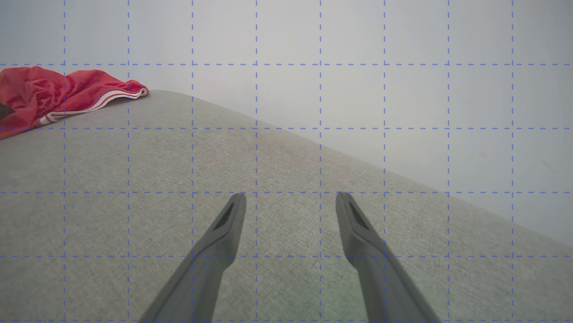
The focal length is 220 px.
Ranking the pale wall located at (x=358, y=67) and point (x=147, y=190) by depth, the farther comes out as the pale wall located at (x=358, y=67).
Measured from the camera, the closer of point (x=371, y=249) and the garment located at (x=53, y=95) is point (x=371, y=249).
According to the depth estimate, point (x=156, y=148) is 0.27 m from the camera.
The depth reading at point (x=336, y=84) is 0.41 m.
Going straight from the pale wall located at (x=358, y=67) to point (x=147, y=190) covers 0.35 m.
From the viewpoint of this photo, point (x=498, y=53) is 0.27 m away.
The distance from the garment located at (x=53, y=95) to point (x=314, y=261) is 0.42 m.
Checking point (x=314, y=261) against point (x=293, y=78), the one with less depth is point (x=314, y=261).
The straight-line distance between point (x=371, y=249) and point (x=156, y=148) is 0.27 m.
